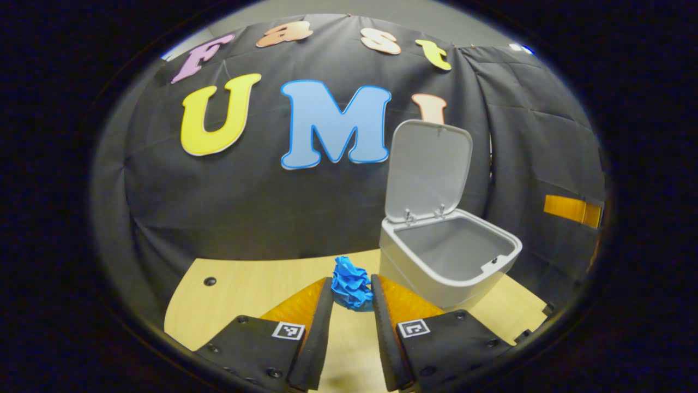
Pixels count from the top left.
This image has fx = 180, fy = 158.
In the real scene, the point at <357, 109> and the point at <291, 284> are separated by 676 mm, point to point.
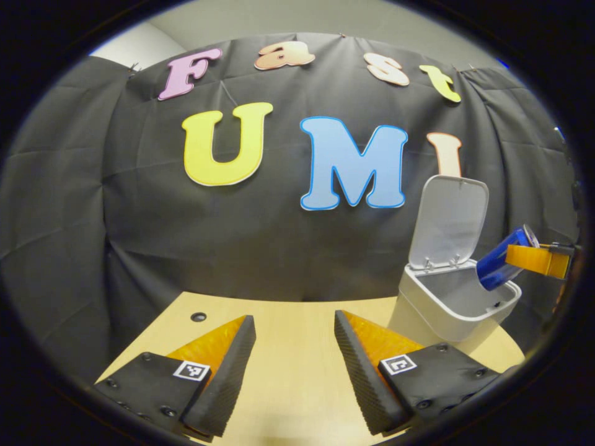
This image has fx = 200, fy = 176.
In the real scene, the point at <261, 150> and the point at <417, 157> are separated by 555 mm, point to point.
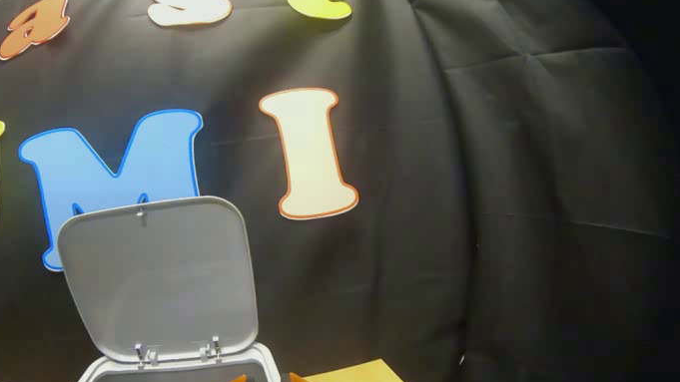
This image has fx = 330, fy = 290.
In the real scene, the point at <115, 185> and the point at <329, 106> are separated by 456 mm, point to point.
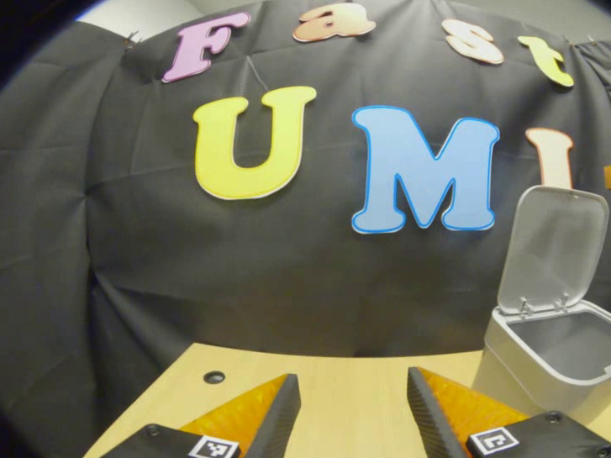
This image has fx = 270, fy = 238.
In the real scene, the point at <378, 211> and the point at <395, 408> are separated by 506 mm, point to point.
